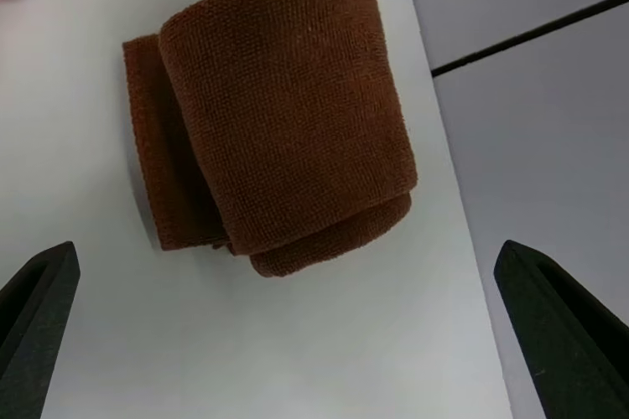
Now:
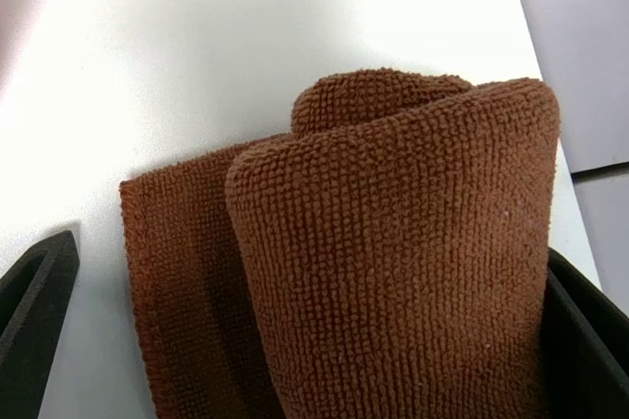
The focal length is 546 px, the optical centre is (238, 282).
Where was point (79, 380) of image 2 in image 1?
[89, 172]
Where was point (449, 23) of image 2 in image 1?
out of view
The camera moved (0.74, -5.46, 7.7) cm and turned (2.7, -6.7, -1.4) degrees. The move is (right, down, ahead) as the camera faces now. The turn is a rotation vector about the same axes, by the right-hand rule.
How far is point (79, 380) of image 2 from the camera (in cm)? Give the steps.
In image 1: (89, 172)
Lens distortion: small
Corrected for the turn = (89, 172) rotated by (-2.7, 6.7, 1.4) degrees = (159, 198)
Disparity in y = 198 − 380 = -182 px
Pixels from centre = 198 − 282 = -84 px
Depth = (focal length × move down − pixels from centre × move ahead) / disparity = (546 × (-5.46) − (-84) × 7.7) / (-182) = (-2981.16 − (-646.8)) / (-182) = -2334.36 / (-182) = 12.8 cm
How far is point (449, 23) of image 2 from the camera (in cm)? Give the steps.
In image 1: out of view, so can't triangulate
Depth by eye ≈ 15.1 cm
